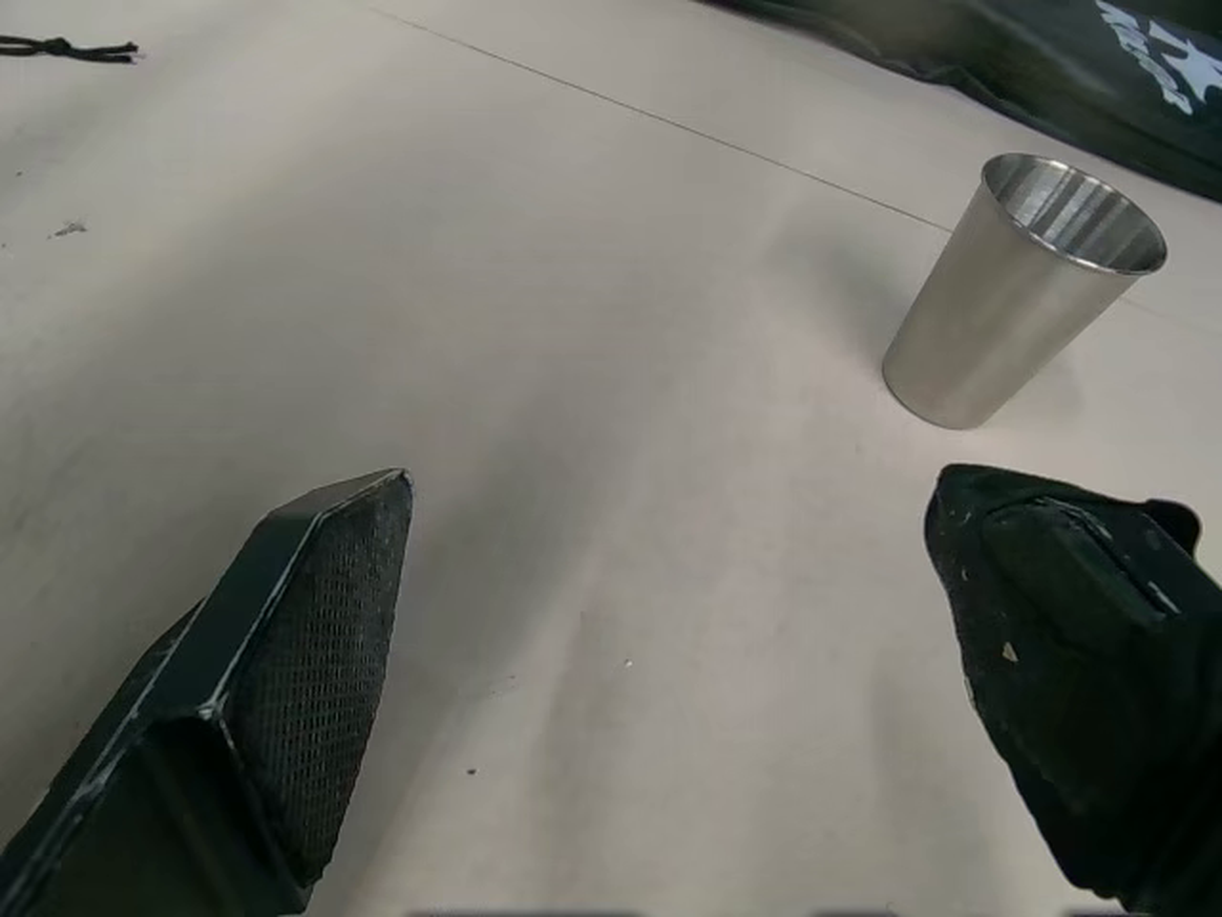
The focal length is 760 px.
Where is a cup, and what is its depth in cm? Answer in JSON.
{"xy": [1024, 289], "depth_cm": 23.5}
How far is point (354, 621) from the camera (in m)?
0.08
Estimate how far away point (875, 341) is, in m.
0.30
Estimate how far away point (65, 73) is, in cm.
28.1
